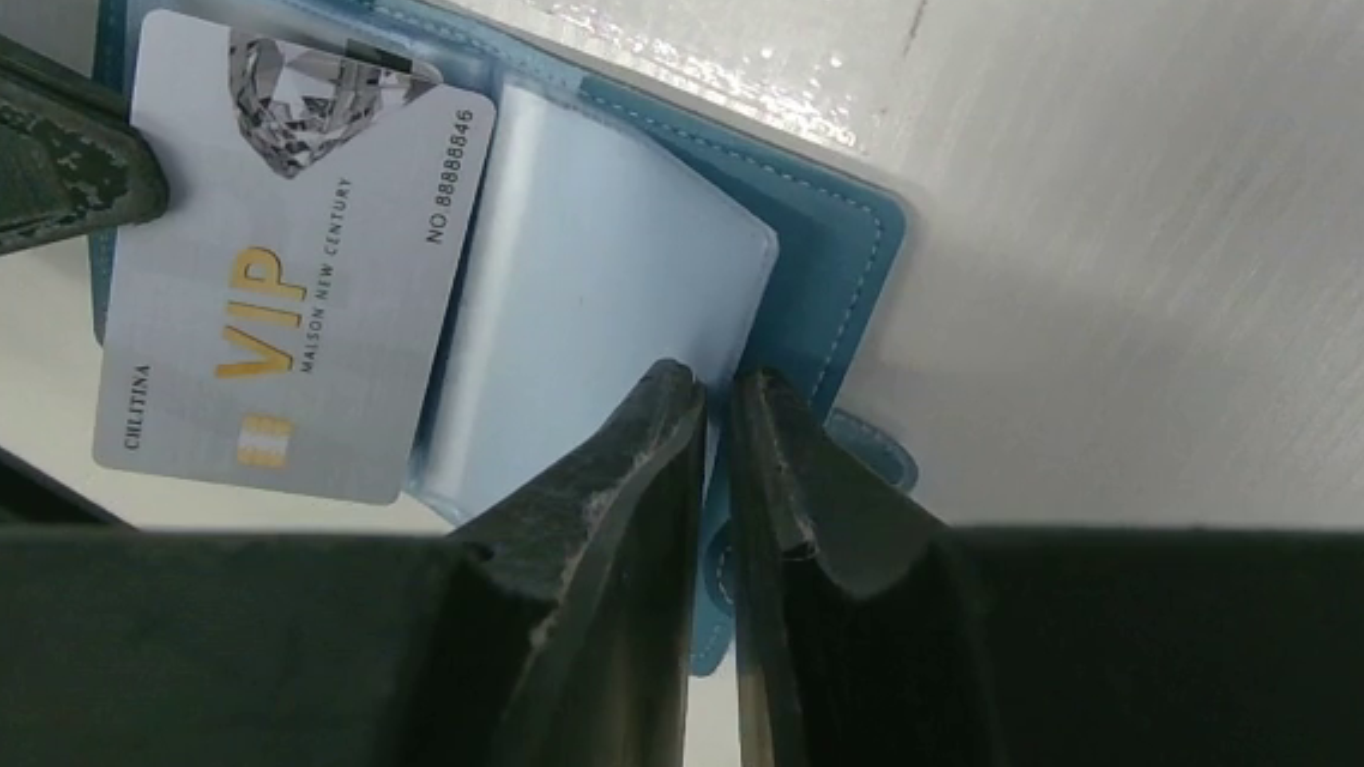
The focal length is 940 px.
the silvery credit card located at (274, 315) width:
5.6 cm
